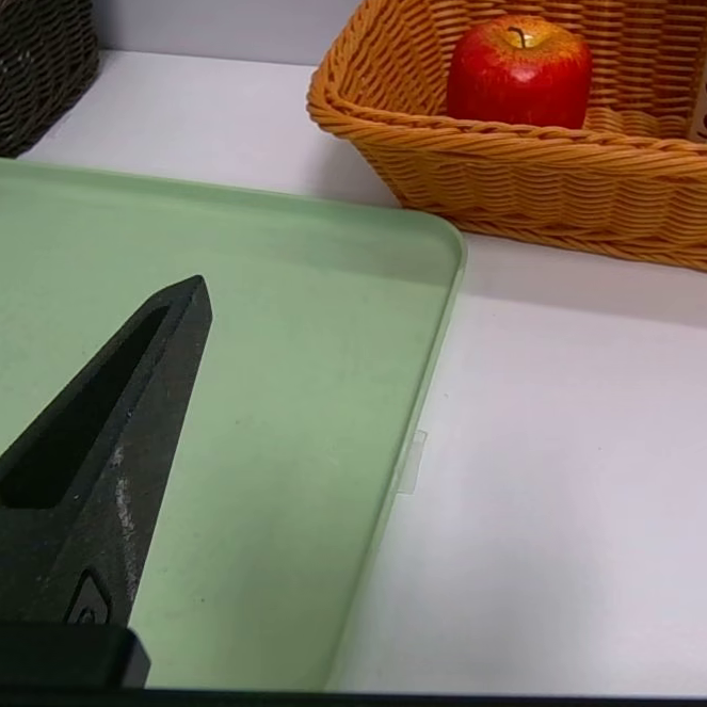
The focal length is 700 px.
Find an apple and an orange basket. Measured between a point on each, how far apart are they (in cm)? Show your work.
Apple: pixel (521, 60), depth ≈ 35.4 cm
Orange basket: pixel (612, 188), depth ≈ 32.4 cm
Offset in the image plane ≈ 8.1 cm
Depth offset = 35.4 - 32.4 = 3.0 cm
Distance = √(offset in the image plane² + depth offset²) = √(8.1² + 3.0²) = 8.6 cm
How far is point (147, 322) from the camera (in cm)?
10.8
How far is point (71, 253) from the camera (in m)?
0.402
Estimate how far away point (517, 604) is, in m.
0.256
